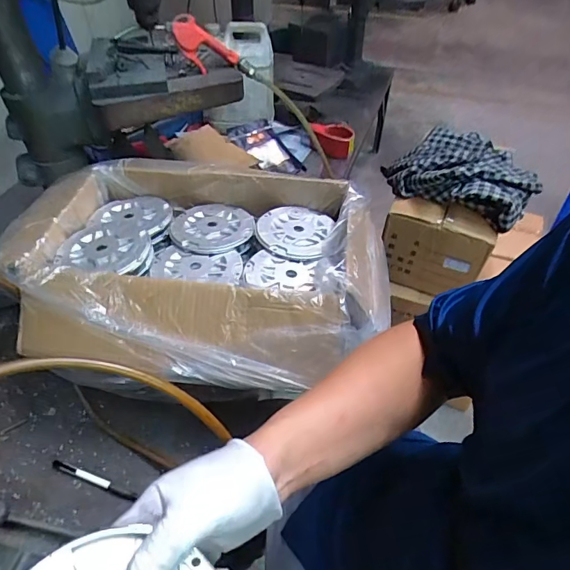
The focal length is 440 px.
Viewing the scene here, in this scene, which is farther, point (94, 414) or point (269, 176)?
point (269, 176)

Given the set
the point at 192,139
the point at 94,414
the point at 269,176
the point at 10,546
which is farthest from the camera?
the point at 192,139

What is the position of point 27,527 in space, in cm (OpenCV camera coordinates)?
(-31.4, 29.7, 53.2)

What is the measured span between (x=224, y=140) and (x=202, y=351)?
2.210 ft

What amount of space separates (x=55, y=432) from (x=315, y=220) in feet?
1.70

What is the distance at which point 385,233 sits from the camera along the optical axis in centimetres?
105.4

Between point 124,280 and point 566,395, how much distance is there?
497mm

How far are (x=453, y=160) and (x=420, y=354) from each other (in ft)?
2.45

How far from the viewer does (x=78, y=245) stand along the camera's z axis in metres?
0.66

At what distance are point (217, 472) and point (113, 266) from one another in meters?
0.41

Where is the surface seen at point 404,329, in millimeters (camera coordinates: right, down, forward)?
(118, 44, 432)

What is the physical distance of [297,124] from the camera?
1236mm

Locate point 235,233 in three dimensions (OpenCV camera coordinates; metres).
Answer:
(-0.079, -0.082, 0.703)

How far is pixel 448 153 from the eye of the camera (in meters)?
1.03

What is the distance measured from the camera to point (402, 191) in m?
1.04

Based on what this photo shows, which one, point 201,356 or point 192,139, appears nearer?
point 201,356

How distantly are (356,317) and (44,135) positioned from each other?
0.66m

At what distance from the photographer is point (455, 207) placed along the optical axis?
0.96 meters

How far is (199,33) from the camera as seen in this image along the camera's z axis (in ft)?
2.42

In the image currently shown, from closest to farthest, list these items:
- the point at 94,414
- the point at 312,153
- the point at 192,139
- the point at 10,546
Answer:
1. the point at 10,546
2. the point at 94,414
3. the point at 192,139
4. the point at 312,153

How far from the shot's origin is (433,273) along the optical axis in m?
1.07

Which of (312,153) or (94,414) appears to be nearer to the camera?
(94,414)

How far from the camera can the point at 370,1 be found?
5.186 ft
